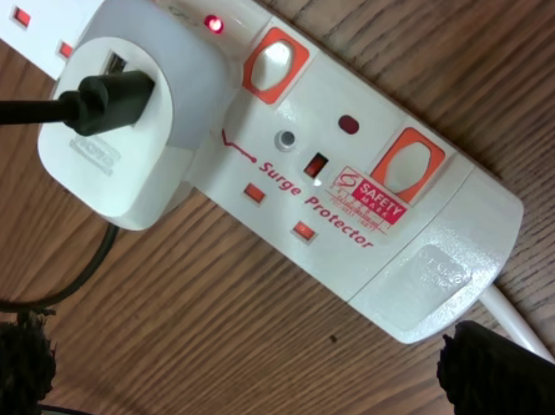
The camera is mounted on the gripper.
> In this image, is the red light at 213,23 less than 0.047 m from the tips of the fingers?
nope
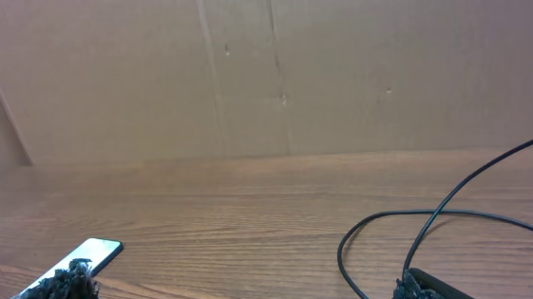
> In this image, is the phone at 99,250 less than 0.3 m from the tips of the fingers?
nope
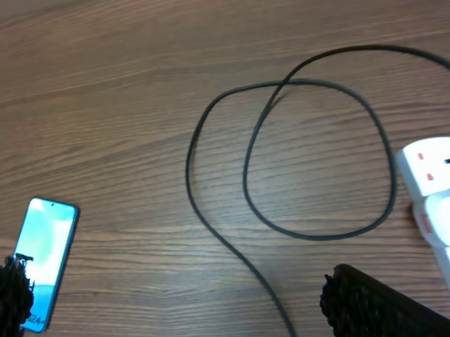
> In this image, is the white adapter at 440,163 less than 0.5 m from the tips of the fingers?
yep
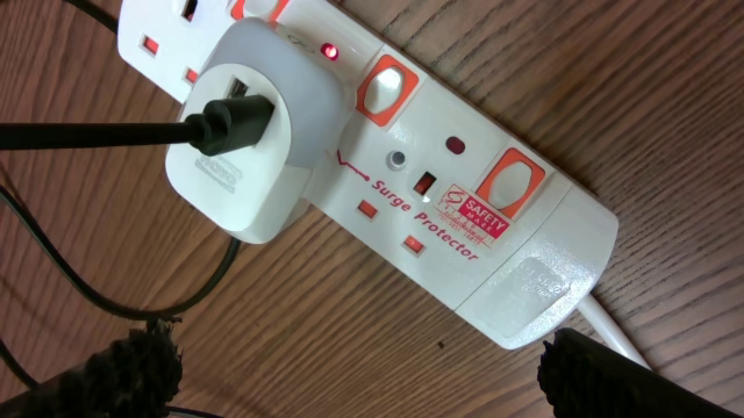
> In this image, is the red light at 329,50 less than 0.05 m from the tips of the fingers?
nope
